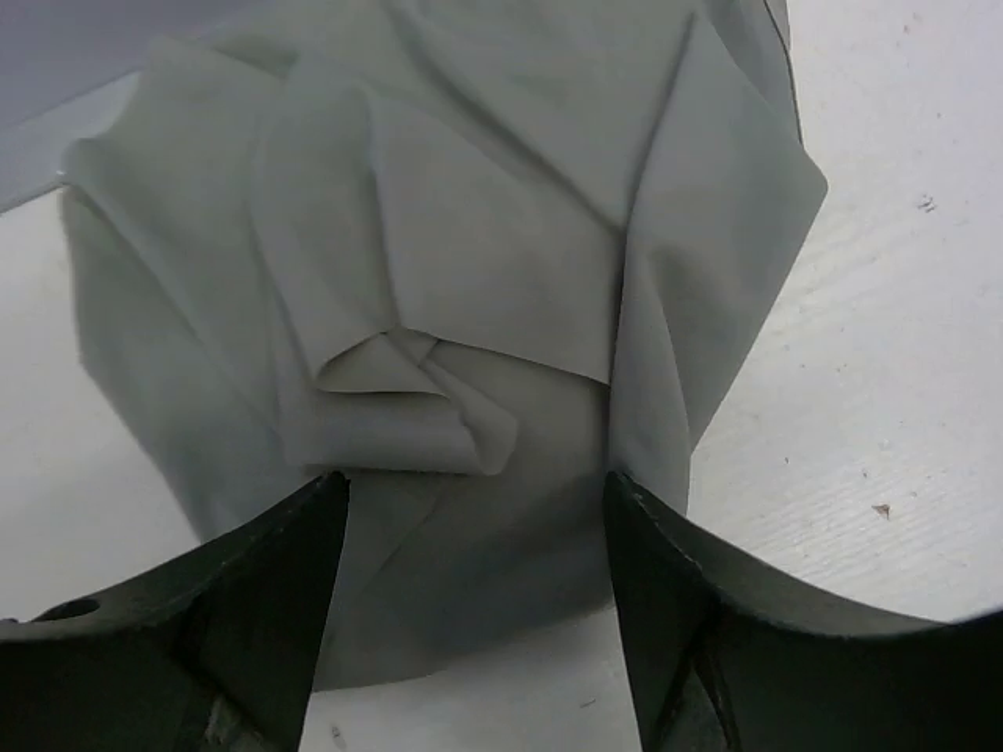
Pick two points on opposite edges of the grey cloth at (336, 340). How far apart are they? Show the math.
Real size ≈ 17.9 cm
Endpoints: (89, 372), (780, 285)
Size in pixels = √((780 − 89)² + (372 − 285)²) = 696 px
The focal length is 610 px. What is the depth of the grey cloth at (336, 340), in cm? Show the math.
Distance from the camera = focal length × real size ÷ size in pixels = 610 × 17.9 ÷ 696 = 15.7 cm
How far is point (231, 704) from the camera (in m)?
0.082
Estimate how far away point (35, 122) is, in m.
0.158
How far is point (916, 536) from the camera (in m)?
0.158
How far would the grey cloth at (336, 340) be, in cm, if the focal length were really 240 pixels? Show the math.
Distance from the camera = focal length × real size ÷ size in pixels = 240 × 17.9 ÷ 696 = 6.2 cm
